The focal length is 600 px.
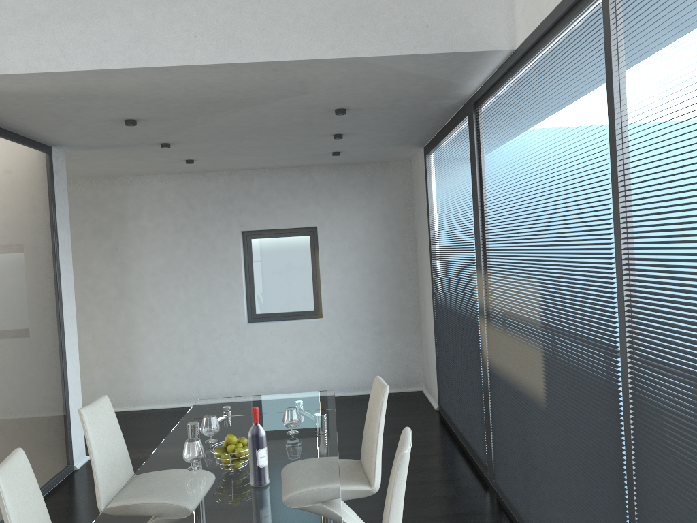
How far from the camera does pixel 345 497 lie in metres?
3.12

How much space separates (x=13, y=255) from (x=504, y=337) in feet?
11.3

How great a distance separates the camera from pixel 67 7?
3.09m

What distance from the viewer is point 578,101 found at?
252cm

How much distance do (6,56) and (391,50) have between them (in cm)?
197

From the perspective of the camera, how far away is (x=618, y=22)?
210 centimetres

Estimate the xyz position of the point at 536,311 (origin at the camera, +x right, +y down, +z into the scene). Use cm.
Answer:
(96, 26, 308)

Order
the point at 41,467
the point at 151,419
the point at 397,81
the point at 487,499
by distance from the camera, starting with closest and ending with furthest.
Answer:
1. the point at 397,81
2. the point at 487,499
3. the point at 41,467
4. the point at 151,419

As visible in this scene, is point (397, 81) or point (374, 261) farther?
point (374, 261)

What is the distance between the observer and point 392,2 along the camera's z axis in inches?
124

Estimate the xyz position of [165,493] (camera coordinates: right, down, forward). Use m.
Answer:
(-0.76, 0.96, 2.51)

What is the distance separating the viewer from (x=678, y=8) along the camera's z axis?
5.75 ft

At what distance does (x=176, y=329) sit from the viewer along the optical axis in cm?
700

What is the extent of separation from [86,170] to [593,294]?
5537 mm

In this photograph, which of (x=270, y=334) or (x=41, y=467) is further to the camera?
(x=270, y=334)

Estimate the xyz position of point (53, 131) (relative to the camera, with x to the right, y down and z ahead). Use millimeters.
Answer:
(-2164, -956, 4427)

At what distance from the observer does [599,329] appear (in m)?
2.37

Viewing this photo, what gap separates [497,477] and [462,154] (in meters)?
2.32

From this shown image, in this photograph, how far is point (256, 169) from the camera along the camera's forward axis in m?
7.00

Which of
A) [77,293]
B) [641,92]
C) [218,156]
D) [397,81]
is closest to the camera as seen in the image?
[641,92]

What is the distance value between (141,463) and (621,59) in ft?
15.5

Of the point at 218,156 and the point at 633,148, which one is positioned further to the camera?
the point at 218,156

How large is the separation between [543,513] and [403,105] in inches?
108
